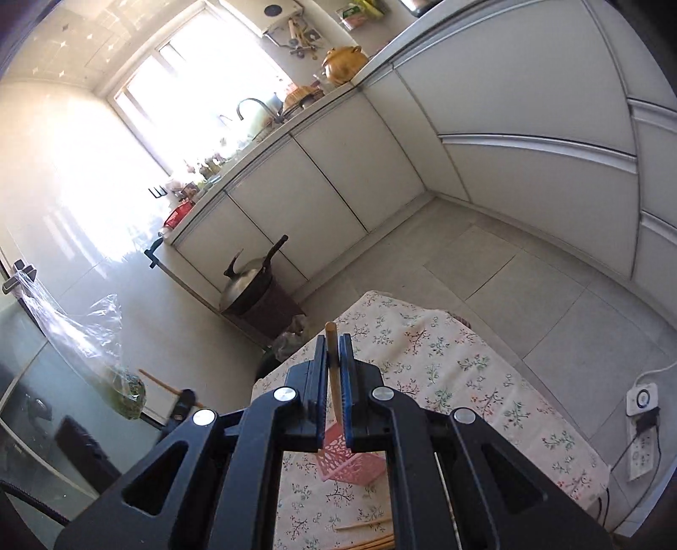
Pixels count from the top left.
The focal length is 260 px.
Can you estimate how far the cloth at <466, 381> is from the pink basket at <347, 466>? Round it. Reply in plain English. About 22 centimeters, straight-line.
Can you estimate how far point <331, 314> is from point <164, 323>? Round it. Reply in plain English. About 74 centimeters, straight-line.
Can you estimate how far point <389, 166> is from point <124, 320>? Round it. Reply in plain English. About 131 centimeters, straight-line.
